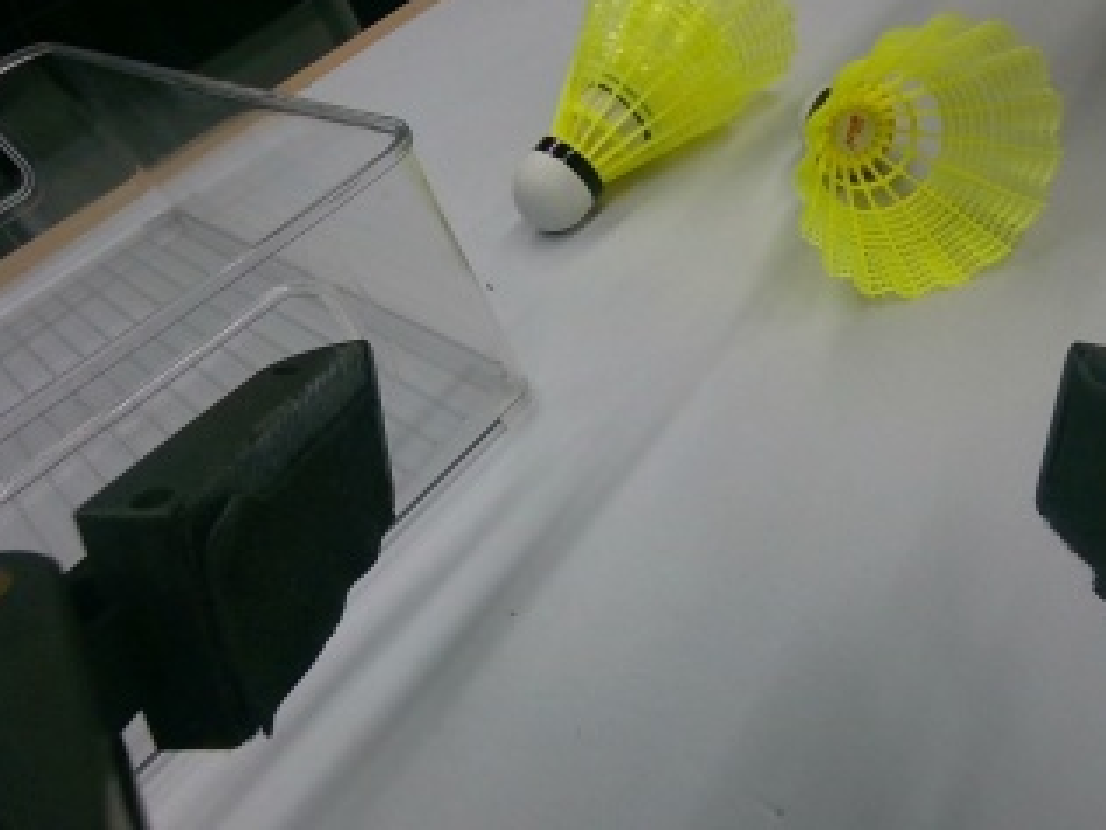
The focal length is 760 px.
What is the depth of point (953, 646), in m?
0.138
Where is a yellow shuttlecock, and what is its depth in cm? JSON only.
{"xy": [929, 162], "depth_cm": 21.3}
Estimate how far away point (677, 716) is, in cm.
14.1
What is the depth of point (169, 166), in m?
0.288
